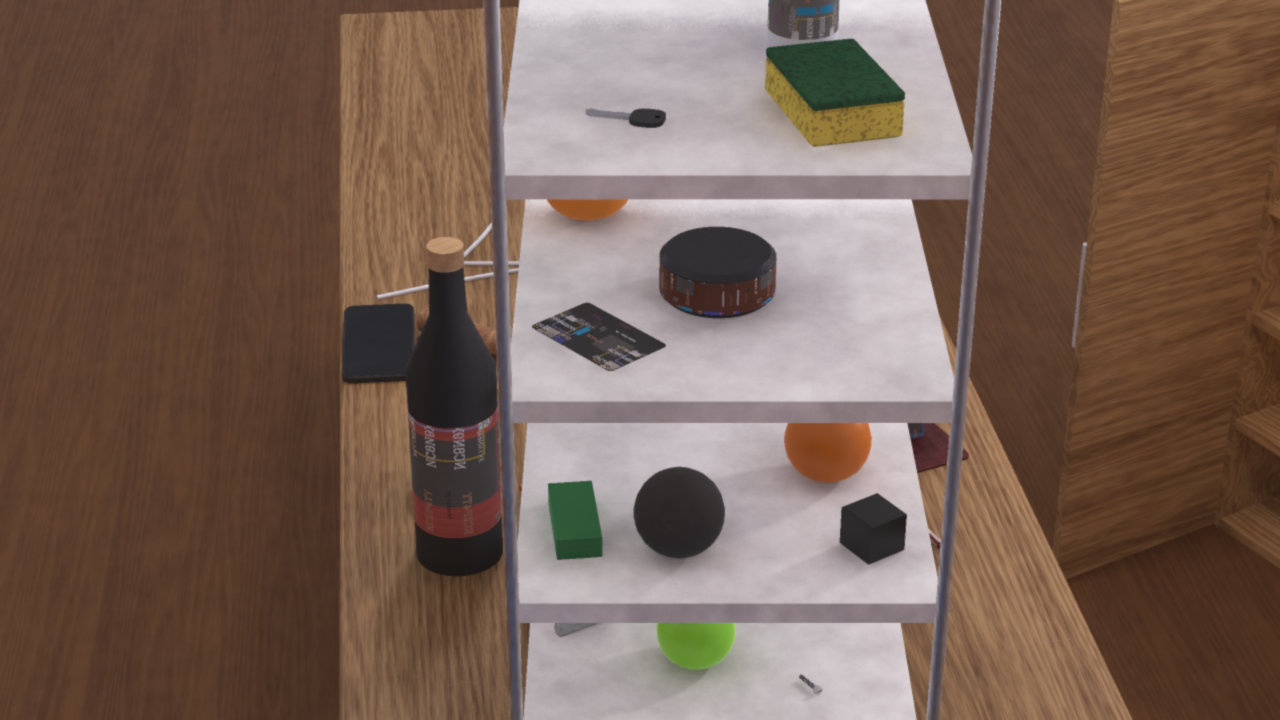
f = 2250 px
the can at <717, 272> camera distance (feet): 5.2
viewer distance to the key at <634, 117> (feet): 4.9
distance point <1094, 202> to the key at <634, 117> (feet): 4.8
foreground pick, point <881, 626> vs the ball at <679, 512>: ball at <679, 512>
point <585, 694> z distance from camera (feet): 5.8
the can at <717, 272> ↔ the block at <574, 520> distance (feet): 0.7
